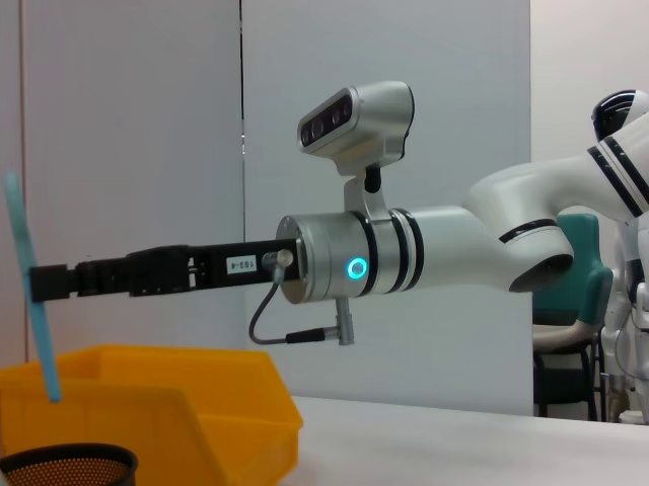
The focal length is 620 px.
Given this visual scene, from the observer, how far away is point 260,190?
2.951ft

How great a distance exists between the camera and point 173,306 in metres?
0.745

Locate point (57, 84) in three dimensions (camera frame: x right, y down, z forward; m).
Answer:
(-0.235, -0.146, 0.564)

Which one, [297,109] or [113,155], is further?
[297,109]

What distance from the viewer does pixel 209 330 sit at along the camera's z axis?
0.824 m

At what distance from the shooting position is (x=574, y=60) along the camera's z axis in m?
2.379

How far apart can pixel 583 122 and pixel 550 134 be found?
0.124 metres

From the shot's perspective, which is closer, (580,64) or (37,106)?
(37,106)

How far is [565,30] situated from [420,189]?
1.907 m

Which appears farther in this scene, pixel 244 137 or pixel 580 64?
pixel 580 64

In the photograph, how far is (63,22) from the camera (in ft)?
1.869

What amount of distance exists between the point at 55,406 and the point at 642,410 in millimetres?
1808

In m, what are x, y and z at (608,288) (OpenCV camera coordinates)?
(0.710, 0.104, 1.522)

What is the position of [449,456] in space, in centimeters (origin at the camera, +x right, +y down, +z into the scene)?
(13.5, 21.5, 63.5)

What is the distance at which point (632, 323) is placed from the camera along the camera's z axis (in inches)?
81.47

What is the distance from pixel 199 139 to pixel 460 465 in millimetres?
492

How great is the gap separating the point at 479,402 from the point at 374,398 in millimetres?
139

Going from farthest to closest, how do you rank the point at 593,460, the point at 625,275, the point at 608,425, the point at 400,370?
1. the point at 625,275
2. the point at 400,370
3. the point at 608,425
4. the point at 593,460

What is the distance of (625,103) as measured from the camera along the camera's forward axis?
1953mm

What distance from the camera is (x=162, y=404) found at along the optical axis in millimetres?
436

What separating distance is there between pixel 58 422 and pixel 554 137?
7.509 ft

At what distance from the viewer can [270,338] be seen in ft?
2.963

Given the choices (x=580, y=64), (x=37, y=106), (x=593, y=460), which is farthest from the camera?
(x=580, y=64)
